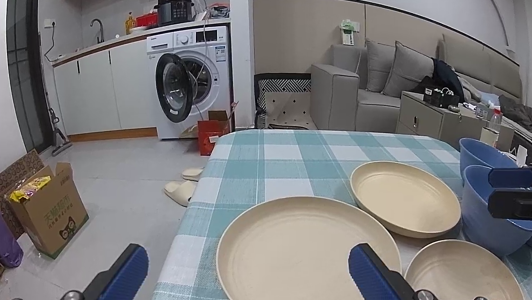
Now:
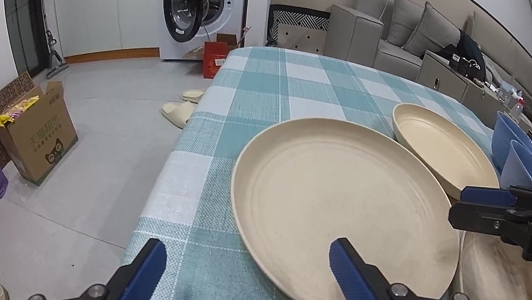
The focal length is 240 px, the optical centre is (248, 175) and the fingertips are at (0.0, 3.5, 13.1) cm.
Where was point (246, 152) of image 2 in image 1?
[227, 232]
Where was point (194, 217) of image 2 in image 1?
[194, 280]
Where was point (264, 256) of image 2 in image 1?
out of view
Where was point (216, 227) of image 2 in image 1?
[209, 286]
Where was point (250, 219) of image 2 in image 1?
[231, 278]
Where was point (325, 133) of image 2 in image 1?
[290, 208]
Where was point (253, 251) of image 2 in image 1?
[230, 297]
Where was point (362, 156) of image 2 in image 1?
[321, 221]
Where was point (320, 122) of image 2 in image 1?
[286, 200]
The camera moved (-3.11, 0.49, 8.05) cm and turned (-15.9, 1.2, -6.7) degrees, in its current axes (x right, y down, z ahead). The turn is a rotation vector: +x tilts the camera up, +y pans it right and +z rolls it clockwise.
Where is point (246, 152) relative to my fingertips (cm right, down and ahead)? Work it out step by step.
Match in image 1: (227, 232)
Lens distortion: too large to triangulate
Depth by eye ≈ 18.5 cm
Right of the camera = (x − centre x) × depth ÷ focal length = (246 − 248) × 18.5 ÷ 240 = -0.2 cm
Down from the camera = (y − centre y) × depth ÷ focal length = (152 − 175) × 18.5 ÷ 240 = -1.8 cm
From the fingertips = (right, down, depth) − fingertips = (-0.2, -1.8, 18.5) − (0.0, 3.5, 13.1) = (-0.2, -5.3, 5.4) cm
Between the fingers? no
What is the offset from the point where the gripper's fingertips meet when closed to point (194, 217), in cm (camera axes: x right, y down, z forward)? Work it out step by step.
Match in image 1: (194, 280)
Lens distortion: too large to triangulate
Depth by eye ≈ 16.9 cm
Right of the camera ≈ -3.9 cm
Down from the camera ≈ 3.1 cm
From the fingertips = (right, down, depth) − fingertips = (-3.9, 3.1, 16.9) − (0.0, 3.5, 13.1) = (-3.9, -0.4, 3.8) cm
Between the fingers? no
